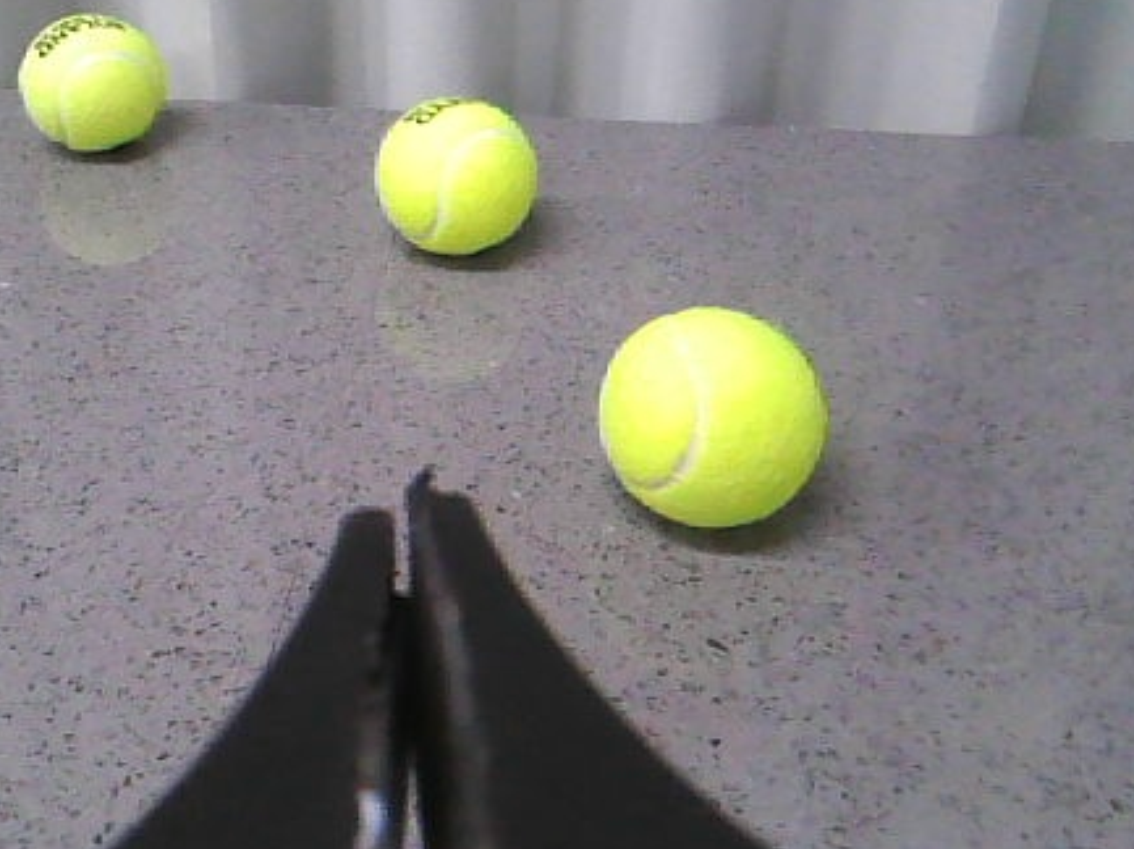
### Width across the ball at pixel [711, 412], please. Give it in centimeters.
Just about 6.7 centimeters.

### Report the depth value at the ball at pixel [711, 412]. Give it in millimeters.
Looks like 366 millimeters.

